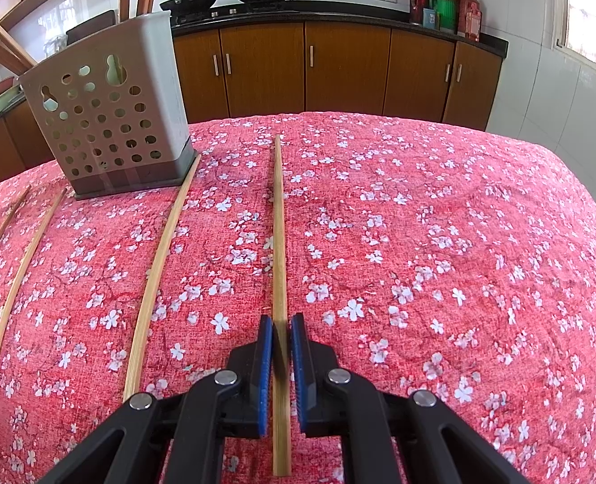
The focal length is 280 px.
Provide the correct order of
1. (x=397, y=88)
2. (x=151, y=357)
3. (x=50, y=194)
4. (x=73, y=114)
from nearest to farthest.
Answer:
(x=151, y=357)
(x=73, y=114)
(x=50, y=194)
(x=397, y=88)

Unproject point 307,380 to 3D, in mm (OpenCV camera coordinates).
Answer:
(3, 40, 72)

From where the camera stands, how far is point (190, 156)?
0.228 metres

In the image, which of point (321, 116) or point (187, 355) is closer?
point (187, 355)

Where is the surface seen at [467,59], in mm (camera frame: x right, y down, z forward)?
(930, -995, 1042)

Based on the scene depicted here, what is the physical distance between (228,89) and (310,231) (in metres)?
1.272

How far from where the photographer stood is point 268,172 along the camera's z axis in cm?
22.0

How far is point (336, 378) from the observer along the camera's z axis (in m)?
0.072

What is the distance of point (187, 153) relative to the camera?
22.1 centimetres

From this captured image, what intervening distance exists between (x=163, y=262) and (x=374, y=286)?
12.3cm

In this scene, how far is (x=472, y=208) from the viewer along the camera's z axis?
7.85 inches

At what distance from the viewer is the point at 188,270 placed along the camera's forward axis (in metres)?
0.151

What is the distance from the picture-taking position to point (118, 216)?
0.185 m

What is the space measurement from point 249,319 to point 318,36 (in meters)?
1.321

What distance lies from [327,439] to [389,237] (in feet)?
0.410

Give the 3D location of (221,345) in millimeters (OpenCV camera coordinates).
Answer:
(-36, 49, 121)

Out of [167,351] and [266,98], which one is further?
[266,98]

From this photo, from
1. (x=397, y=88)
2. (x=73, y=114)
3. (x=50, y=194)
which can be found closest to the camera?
(x=73, y=114)

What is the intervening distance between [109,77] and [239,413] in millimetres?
210

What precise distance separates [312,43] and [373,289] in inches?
50.90

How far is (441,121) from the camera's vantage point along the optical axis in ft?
4.418

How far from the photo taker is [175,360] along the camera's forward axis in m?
0.113
